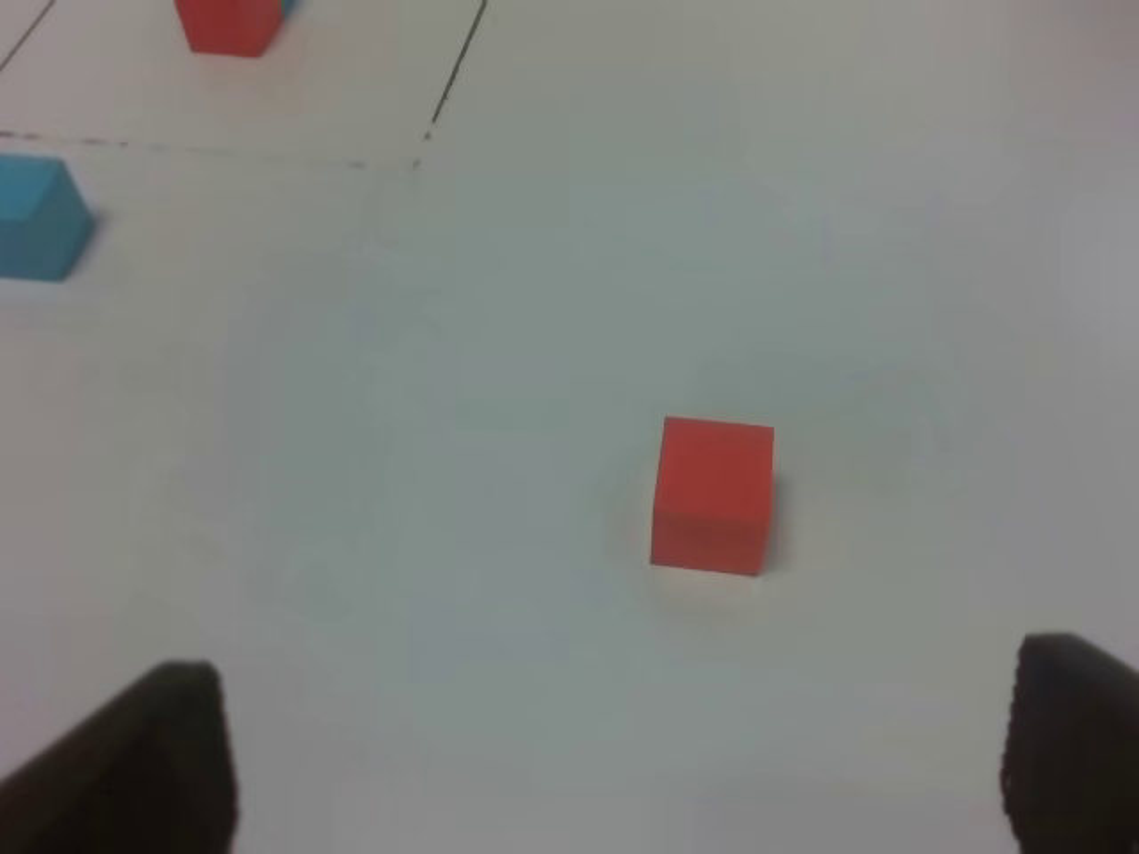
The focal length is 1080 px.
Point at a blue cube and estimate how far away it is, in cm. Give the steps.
Pixel: (40, 214)
Edge pixels: (48, 157), (48, 281)
Apparent size = 281 − 157 = 124 px
True size ≈ 5.6 cm
Depth = focal length × true size / apparent size = 1080 × 5.6 / 124 = 48.8 cm
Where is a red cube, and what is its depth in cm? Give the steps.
Pixel: (712, 493)
Edge pixels: (707, 570), (721, 421)
Apparent size = √((721 − 707)² + (570 − 421)²) = 150 px
True size ≈ 5.4 cm
Depth = focal length × true size / apparent size = 1080 × 5.4 / 150 = 38.9 cm
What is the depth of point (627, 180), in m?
0.543
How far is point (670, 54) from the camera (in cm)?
61.1
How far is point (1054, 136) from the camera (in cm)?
56.3
